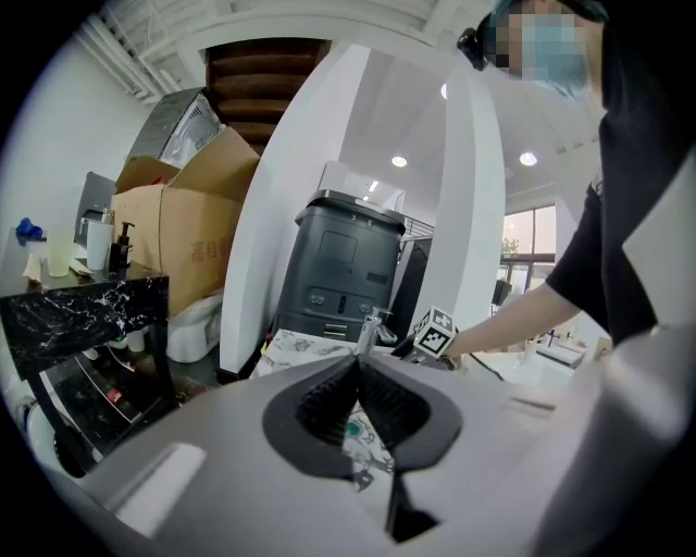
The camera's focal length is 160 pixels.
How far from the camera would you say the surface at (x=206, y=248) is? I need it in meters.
It's about 0.545 meters away.

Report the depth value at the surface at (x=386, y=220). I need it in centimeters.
Approximately 73.8 centimeters.

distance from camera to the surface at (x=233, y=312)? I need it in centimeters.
About 59.4 centimeters from the camera.

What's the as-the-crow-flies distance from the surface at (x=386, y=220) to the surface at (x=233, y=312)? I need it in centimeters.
79.4 centimeters

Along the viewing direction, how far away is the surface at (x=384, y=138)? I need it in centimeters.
Around 368.2 centimeters.

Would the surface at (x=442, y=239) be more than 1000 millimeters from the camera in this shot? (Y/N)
N

